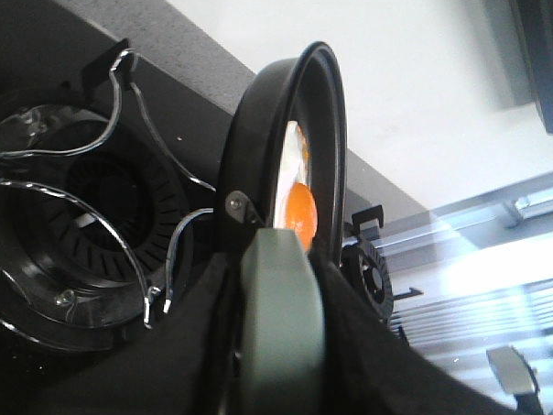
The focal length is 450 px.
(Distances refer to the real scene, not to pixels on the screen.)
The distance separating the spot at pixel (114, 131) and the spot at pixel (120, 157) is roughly 18 mm.
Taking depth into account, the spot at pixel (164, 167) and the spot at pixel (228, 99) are 226 mm apart.
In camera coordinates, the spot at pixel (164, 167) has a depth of 339 mm.
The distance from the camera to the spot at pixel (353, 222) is 685 mm.
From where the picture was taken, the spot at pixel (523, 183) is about 1126 mm away.
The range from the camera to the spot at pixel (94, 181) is 291 mm.
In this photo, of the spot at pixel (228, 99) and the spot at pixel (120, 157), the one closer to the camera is the spot at pixel (120, 157).
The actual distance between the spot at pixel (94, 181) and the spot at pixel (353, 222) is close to 460 mm.
